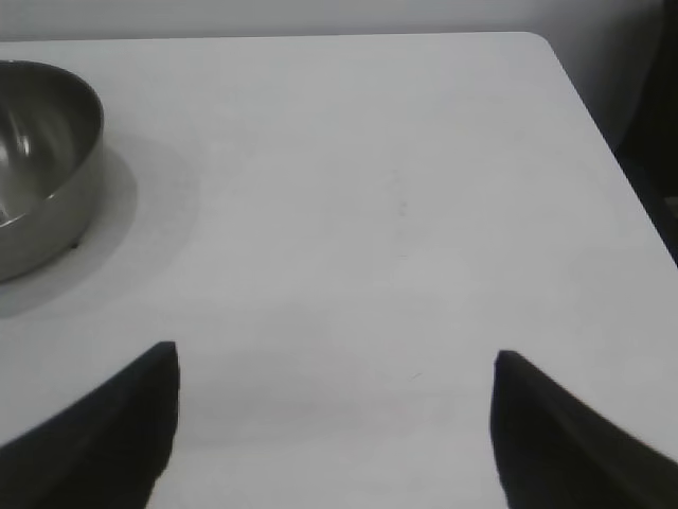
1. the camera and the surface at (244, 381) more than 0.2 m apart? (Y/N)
Y.
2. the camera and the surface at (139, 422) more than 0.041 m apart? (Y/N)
Y.
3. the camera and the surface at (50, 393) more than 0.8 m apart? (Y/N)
N.
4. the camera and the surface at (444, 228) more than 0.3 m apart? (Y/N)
Y.
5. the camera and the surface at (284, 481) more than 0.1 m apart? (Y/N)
Y.
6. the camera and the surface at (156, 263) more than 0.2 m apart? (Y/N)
Y.
